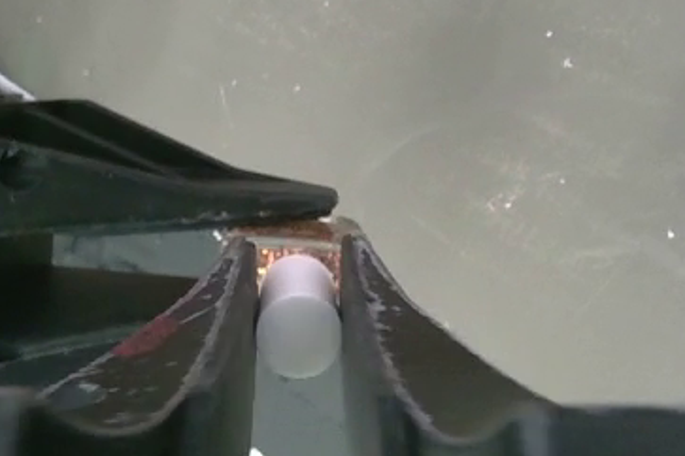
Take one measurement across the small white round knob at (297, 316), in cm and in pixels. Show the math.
True span ≈ 1.4 cm
Endpoints: (259, 316), (338, 316)
Span in pixels = 338 - 259 = 79 px
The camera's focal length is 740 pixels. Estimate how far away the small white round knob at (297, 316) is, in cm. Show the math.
Distance = focal length * true span / span in pixels = 740 * 1.4 / 79 = 13.1 cm
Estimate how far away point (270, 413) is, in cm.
45.9
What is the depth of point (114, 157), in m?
0.178
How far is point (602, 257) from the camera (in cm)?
36.5
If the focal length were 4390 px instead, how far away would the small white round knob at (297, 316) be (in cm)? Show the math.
Distance = focal length * true span / span in pixels = 4390 * 1.4 / 79 = 77.8 cm
